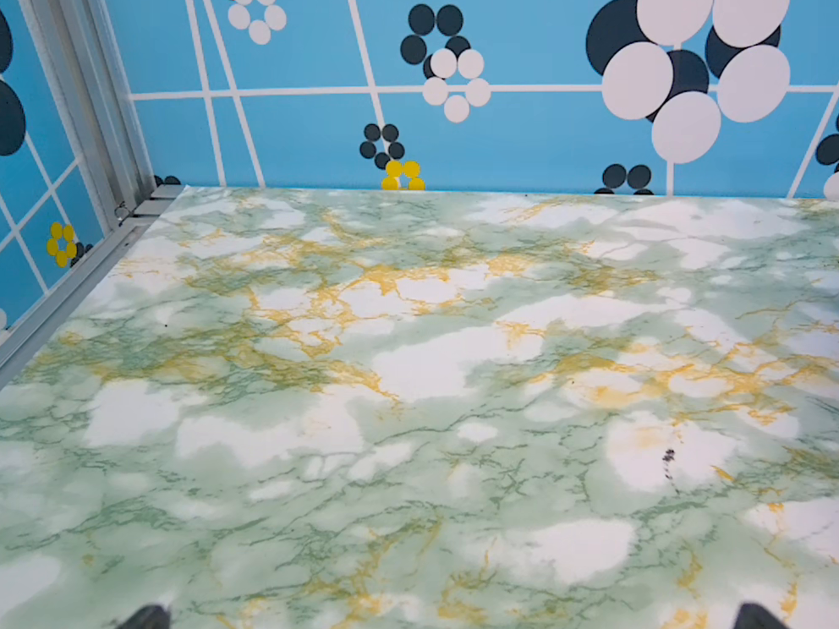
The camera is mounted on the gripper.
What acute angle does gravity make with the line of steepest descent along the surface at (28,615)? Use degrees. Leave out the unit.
90
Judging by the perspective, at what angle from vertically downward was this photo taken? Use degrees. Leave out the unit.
54
